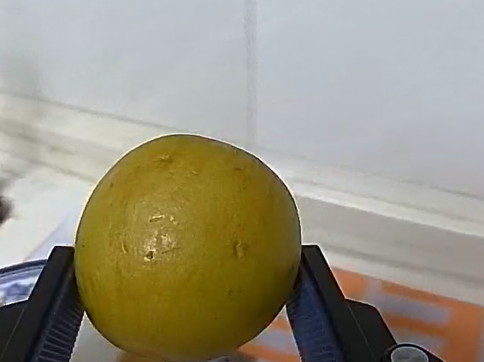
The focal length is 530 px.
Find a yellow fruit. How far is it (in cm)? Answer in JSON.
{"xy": [188, 236], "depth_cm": 9.6}
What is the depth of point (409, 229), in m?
0.330
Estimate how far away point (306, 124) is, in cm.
34.8
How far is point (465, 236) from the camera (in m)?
0.311
